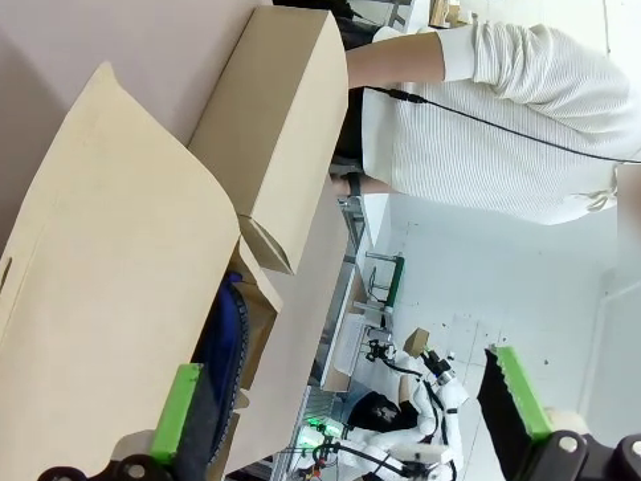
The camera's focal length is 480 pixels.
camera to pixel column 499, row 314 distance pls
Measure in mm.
3528 millimeters.
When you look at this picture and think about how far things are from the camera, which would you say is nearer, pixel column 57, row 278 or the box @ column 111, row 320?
Pixel column 57, row 278.
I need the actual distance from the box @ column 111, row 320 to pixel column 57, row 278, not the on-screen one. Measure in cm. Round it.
5 centimeters.
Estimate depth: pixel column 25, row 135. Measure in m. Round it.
0.25 meters.
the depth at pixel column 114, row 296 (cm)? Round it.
25 centimeters.
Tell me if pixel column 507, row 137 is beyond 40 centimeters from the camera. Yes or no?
Yes.
